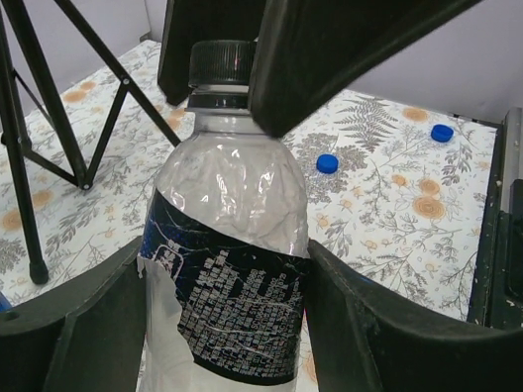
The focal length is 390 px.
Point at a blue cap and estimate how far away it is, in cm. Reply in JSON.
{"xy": [326, 161], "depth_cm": 54.7}
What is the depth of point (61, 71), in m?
0.71
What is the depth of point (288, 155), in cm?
11.5
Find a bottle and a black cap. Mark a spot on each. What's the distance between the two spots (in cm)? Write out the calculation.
Bottle: pixel (225, 260), depth ≈ 10.1 cm
Black cap: pixel (221, 62), depth ≈ 10.5 cm
Offset in the image plane ≈ 5.3 cm
Depth offset = 10.5 − 10.1 = 0.4 cm
Straight-line distance = √(offset in the image plane² + depth offset²) = √(5.3² + 0.4²) = 5.3 cm
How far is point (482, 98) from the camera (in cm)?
65.4
